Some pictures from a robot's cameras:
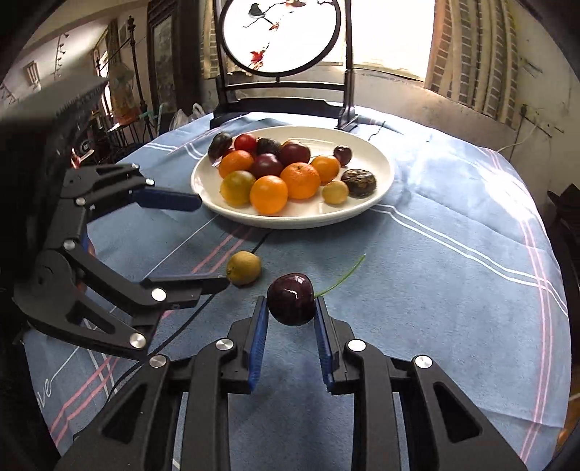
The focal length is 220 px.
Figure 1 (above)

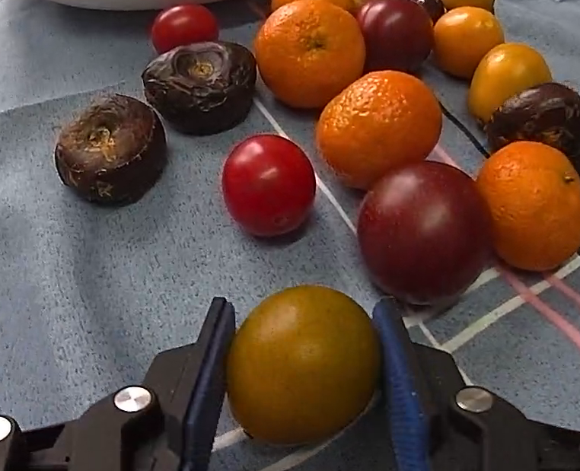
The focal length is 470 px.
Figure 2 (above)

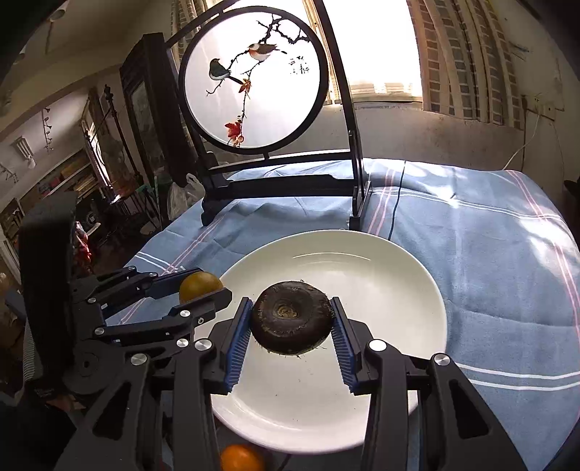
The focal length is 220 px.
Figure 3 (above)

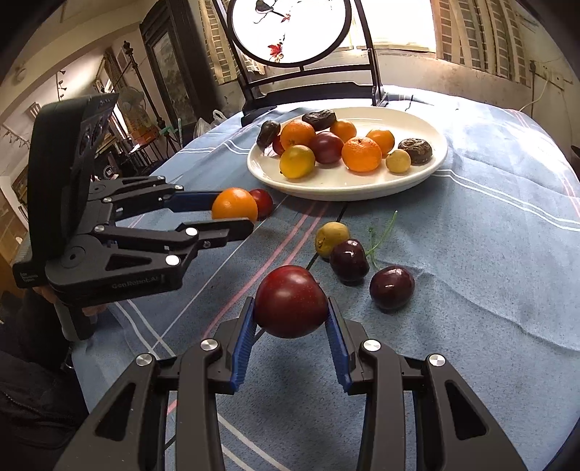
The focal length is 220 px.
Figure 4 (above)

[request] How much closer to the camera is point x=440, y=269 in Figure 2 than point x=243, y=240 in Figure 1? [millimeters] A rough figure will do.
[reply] 95 mm
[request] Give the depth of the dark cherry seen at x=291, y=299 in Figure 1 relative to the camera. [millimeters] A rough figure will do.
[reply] 114 mm
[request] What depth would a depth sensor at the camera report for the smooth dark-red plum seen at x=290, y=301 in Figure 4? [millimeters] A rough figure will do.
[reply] 100 mm
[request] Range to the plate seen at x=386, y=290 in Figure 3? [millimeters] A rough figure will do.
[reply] 226 mm
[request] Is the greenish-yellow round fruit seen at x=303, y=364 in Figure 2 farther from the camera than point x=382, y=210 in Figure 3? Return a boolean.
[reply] false
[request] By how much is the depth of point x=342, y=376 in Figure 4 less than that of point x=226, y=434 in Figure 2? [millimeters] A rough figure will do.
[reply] 43 mm
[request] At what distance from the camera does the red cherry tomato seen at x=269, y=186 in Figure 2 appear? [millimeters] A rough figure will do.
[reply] 137 mm
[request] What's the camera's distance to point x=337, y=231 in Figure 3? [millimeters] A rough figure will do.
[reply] 287 mm
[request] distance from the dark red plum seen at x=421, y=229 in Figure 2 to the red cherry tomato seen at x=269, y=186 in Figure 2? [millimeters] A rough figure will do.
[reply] 46 mm
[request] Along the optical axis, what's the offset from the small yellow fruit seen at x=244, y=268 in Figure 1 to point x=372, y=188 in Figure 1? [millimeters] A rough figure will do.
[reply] 66 mm
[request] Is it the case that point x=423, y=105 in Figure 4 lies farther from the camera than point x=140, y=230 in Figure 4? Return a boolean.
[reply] true
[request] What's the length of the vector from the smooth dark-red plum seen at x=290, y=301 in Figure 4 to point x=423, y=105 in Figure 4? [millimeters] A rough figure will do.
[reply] 537 mm
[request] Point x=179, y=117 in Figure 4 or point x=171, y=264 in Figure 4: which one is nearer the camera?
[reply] point x=171, y=264 in Figure 4
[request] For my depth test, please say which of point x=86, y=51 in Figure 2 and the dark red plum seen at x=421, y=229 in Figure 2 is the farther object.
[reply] point x=86, y=51 in Figure 2
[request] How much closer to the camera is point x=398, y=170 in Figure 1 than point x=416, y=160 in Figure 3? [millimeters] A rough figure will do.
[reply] 542 mm
